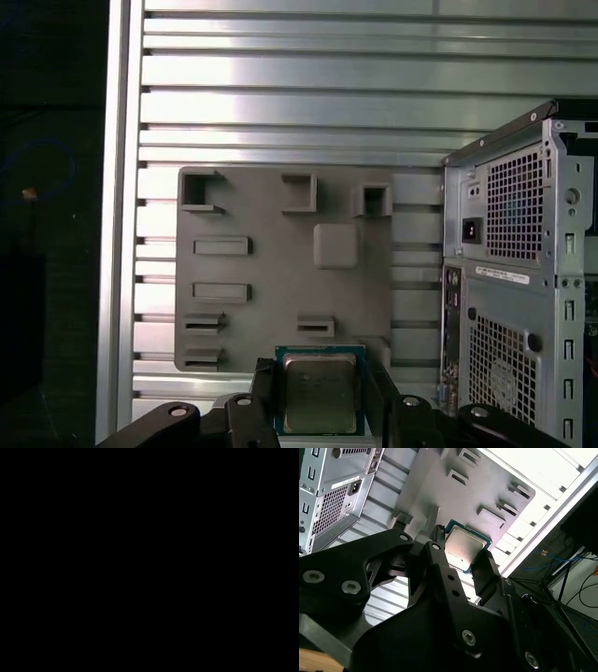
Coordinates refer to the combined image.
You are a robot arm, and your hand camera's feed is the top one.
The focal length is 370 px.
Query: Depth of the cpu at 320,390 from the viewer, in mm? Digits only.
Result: 148
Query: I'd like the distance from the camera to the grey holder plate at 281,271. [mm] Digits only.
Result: 374
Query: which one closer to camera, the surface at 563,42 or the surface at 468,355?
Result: surface at 468,355
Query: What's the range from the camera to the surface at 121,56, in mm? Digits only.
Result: 387
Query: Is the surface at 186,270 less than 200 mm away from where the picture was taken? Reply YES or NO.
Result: NO
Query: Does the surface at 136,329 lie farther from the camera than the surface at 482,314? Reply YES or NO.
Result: YES
